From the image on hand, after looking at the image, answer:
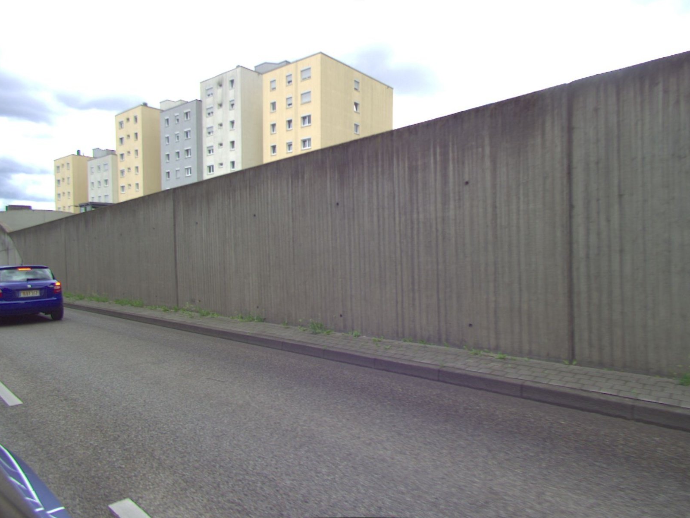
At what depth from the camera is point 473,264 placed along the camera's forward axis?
5.90 m

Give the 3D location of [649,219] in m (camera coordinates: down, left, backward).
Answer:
(-0.41, -3.25, -4.46)

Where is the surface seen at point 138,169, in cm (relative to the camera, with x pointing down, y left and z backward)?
(-1390, 3309, -7053)

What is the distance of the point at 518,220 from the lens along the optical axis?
17.9 feet

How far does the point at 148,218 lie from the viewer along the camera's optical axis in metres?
13.1

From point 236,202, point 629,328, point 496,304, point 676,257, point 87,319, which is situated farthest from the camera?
point 87,319

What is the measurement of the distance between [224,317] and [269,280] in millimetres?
1971

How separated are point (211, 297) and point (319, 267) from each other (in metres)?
3.96

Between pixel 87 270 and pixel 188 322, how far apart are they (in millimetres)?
9911

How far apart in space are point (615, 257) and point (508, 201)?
1.40 metres

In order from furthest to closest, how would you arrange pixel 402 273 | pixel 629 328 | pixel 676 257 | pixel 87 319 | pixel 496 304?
pixel 87 319, pixel 402 273, pixel 496 304, pixel 629 328, pixel 676 257

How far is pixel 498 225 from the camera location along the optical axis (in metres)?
5.61

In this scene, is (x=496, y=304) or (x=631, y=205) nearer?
(x=631, y=205)

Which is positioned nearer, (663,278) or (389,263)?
(663,278)

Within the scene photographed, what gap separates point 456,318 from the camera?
20.0 ft

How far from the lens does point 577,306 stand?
5.01 m

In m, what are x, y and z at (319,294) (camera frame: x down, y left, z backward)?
(0.65, 0.47, -8.07)

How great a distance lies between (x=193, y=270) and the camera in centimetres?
1134

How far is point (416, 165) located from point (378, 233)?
48.9 inches

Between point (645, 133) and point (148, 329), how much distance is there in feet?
32.6

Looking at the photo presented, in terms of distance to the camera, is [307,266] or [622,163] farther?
[307,266]

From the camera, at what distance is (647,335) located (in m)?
4.53

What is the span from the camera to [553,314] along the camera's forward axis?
5164 mm
